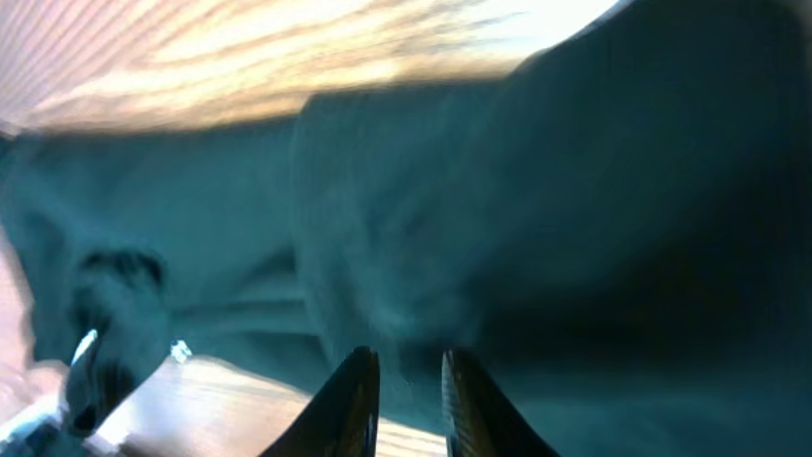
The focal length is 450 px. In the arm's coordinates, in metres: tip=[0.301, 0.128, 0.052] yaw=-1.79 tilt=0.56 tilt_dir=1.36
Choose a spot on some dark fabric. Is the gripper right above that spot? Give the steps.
Dark fabric: at (558, 218)
Where the gripper would land: (503, 258)
Error right in the picture ≈ 0.014 m
Error up in the picture ≈ 0.016 m
Picture right, in the arm's axes = (cos(yaw), sin(yaw)) = (cos(-1.79), sin(-1.79)) = (-0.217, -0.976)
Picture up, in the arm's axes = (-sin(yaw), cos(yaw)) = (0.976, -0.217)
Move = error right × picture right + error up × picture up = 0.014 × (-0.217, -0.976) + 0.016 × (0.976, -0.217) = (0.013, -0.017) m
Goal = tip + move = (0.301, 0.128) + (0.013, -0.017) = (0.314, 0.111) m
Length of the move = √(0.013² + (-0.017)²) = 0.021 m
Lined up (within 0.02 m)? 0.021 ≥ 0.02, so no
